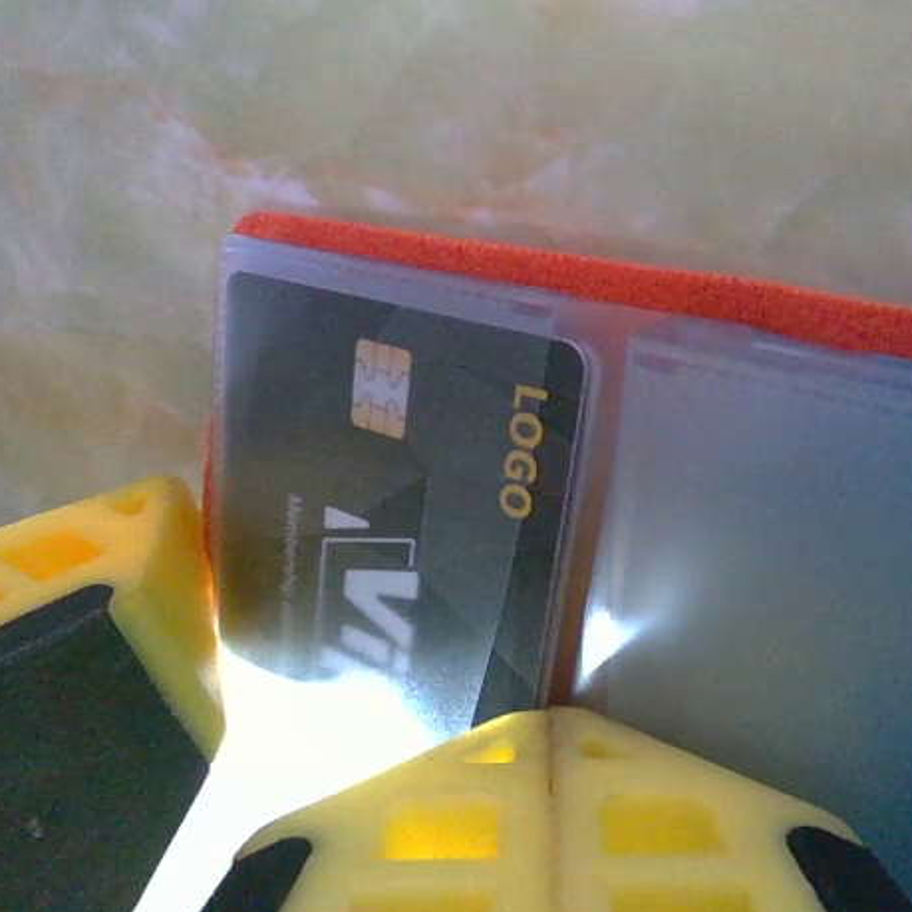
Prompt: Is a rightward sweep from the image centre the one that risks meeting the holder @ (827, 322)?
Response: yes

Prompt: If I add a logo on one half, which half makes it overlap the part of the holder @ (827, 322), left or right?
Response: right

